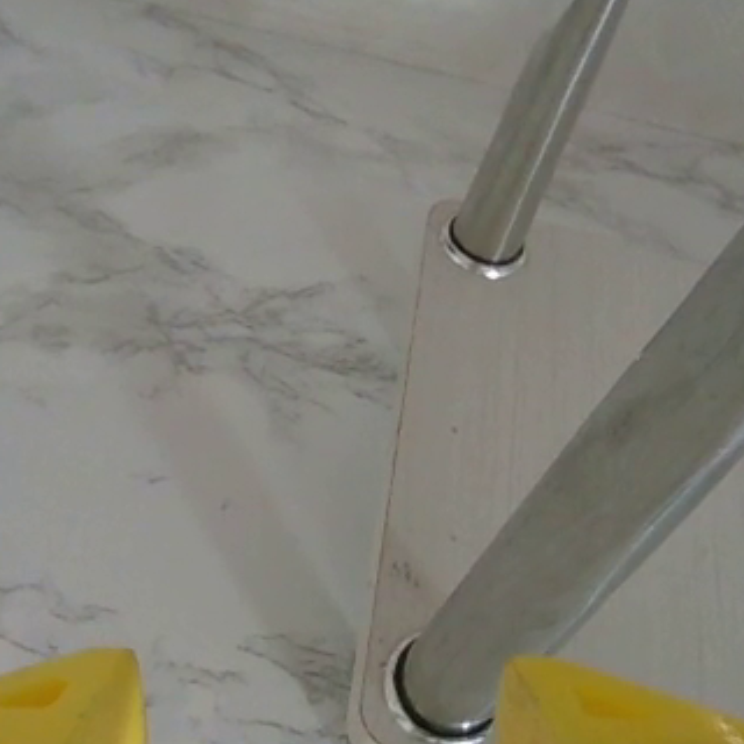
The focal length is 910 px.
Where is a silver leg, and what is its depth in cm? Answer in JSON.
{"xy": [487, 235], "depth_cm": 30.4}
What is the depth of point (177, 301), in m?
0.365
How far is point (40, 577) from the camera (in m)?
0.290
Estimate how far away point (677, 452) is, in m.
0.130
